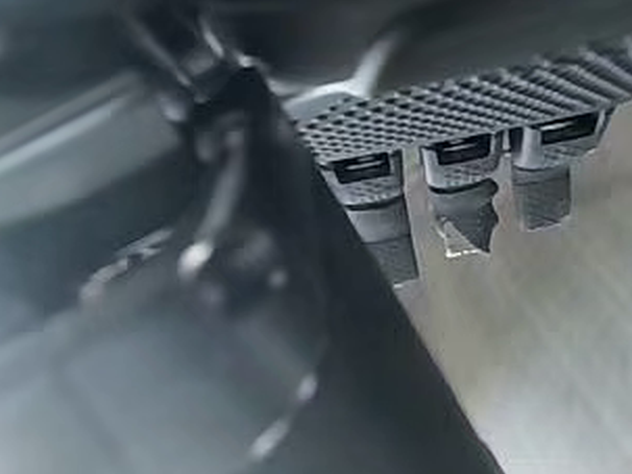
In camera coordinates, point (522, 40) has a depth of 6.9 cm.
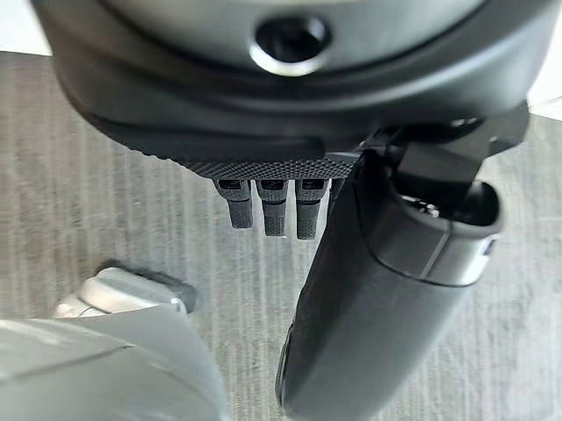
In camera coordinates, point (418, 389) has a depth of 71.8 cm.
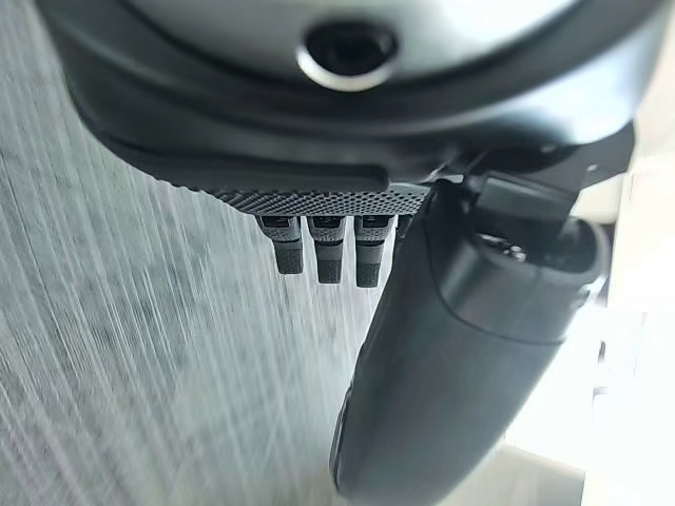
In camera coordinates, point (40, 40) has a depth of 45.0 cm.
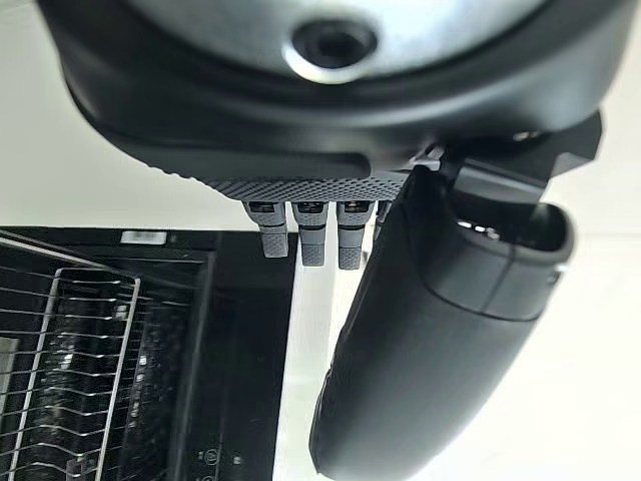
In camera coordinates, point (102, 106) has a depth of 5.0 cm.
